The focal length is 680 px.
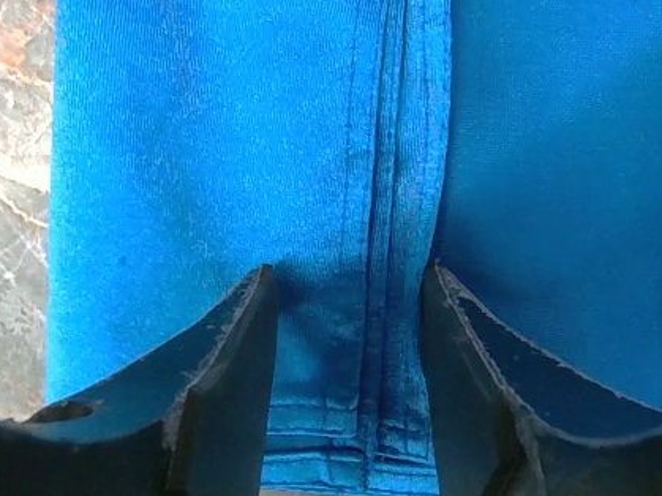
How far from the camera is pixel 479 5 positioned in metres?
0.143

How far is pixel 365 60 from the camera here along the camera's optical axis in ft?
0.471

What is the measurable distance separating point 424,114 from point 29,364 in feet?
0.348

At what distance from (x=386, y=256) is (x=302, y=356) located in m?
0.029

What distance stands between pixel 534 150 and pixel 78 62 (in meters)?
0.100

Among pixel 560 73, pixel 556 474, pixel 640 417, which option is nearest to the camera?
pixel 556 474

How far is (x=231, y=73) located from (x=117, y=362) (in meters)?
0.068

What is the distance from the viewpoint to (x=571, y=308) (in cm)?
15.3

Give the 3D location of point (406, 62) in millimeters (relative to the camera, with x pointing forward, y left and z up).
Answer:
(144, -16, 40)

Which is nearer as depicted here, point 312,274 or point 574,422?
point 574,422

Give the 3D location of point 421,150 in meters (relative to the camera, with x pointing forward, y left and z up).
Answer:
(0.146, -0.020, 0.021)

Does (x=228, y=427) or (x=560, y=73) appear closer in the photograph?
(x=228, y=427)

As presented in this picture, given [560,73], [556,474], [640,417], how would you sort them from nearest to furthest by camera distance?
[556,474], [640,417], [560,73]

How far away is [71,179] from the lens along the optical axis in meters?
0.148

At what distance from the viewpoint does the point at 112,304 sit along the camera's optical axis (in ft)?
0.498

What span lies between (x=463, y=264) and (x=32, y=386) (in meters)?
0.103

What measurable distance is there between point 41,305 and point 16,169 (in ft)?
0.102

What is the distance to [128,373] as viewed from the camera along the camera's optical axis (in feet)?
0.296

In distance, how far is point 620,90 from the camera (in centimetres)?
14.6

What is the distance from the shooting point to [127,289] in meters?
0.152

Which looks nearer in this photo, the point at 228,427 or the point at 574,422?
the point at 574,422

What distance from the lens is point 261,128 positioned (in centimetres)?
14.7

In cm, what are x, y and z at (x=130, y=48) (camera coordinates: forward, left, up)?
(14.4, 4.3, 4.3)
